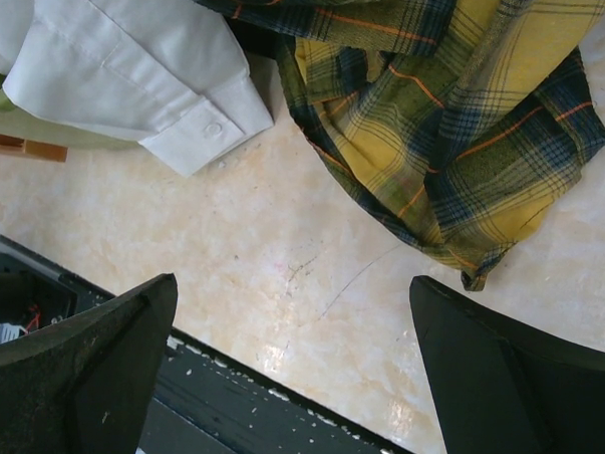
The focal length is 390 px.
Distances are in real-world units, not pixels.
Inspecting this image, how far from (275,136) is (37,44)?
7.00 inches

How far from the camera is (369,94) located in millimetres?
268

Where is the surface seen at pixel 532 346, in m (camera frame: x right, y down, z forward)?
(0.048, 0.025, 0.081)

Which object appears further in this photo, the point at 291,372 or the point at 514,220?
the point at 291,372

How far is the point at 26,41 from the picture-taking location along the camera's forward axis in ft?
0.721

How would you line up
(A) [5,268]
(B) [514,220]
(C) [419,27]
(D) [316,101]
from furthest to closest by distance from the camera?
(A) [5,268] → (D) [316,101] → (B) [514,220] → (C) [419,27]

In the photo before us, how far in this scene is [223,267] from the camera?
1.176ft

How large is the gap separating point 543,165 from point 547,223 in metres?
0.041

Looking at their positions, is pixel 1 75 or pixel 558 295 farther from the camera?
pixel 1 75

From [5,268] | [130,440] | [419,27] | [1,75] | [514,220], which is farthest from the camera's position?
[5,268]

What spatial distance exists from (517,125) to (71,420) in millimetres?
250

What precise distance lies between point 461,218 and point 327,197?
114 millimetres

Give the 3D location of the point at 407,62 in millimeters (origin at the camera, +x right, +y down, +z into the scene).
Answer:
(65, -102, 243)

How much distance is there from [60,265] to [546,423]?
1.782ft

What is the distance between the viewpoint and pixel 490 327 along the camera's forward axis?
0.302 ft

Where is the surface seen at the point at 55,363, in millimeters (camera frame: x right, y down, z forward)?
(-47, 26, 75)

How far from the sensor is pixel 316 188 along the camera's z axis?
0.319 meters

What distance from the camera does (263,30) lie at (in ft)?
1.153

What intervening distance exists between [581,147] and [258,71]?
10.30 inches

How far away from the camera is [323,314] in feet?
1.001

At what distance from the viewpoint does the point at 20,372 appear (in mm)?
66

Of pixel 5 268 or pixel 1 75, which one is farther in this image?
pixel 5 268

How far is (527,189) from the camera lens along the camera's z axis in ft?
0.727
